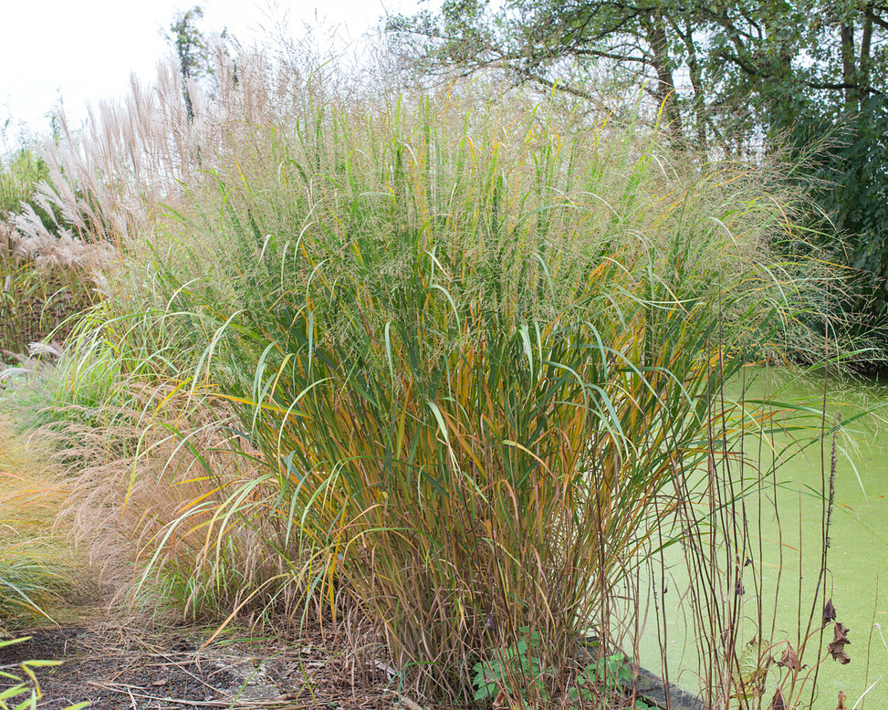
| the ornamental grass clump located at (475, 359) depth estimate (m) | 2.75 |
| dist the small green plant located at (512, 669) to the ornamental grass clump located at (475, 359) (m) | 0.87 |
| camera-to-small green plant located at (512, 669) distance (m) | 2.74 |
